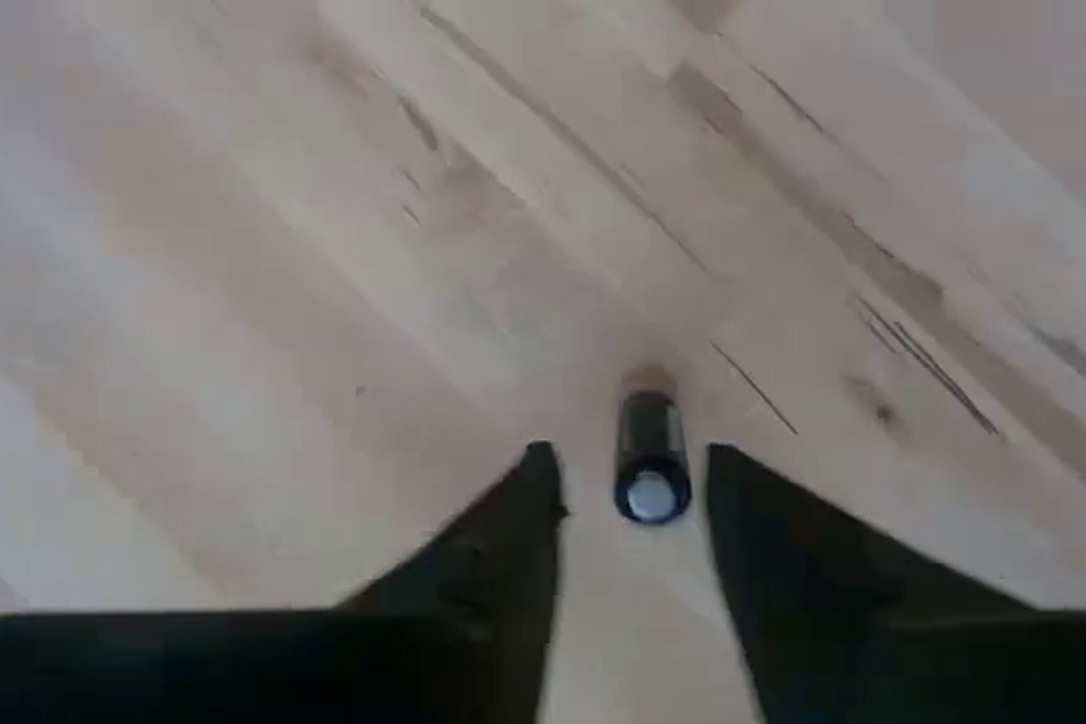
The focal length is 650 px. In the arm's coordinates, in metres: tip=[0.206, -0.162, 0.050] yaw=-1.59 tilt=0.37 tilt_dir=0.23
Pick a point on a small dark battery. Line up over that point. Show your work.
Small dark battery: at (654, 491)
Spot straight below the gripper: (639, 471)
Gap right in the picture ≈ 0.002 m
Gap up in the picture ≈ 0.000 m
Picture right, in the arm's axes = (cos(yaw), sin(yaw)) = (cos(-1.59), sin(-1.59)) = (-0.019, -1.000)
Picture up, in the arm's axes = (-sin(yaw), cos(yaw)) = (1.000, -0.019)
Move = gap right · picture right + gap up · picture up = 0.002 · (-0.019, -1.000) + 0.000 · (1.000, -0.019) = (0.000, -0.002) m
Target = tip + move = (0.206, -0.162) + (0.000, -0.002) = (0.206, -0.164) m
Distance to move = √(0.000² + (-0.002)²) = 0.002 m
Lined up before moving (within 0.02 m)? 0.002 < 0.02, so yes
